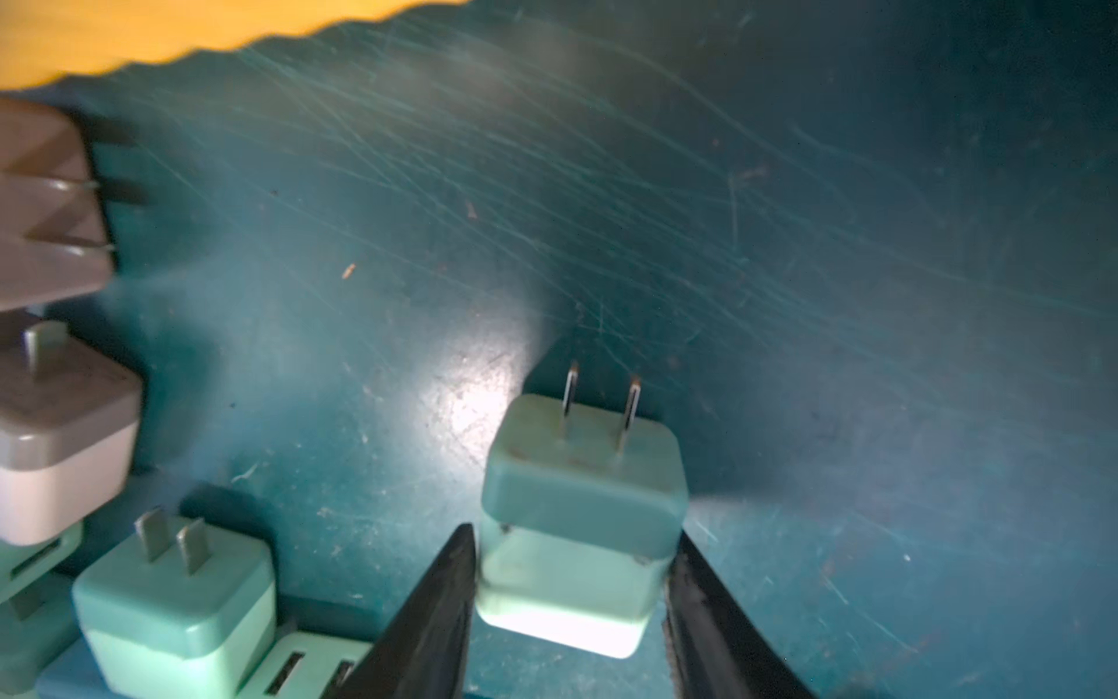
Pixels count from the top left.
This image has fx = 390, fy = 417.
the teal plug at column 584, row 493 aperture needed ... 4 centimetres
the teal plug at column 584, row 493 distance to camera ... 8 centimetres
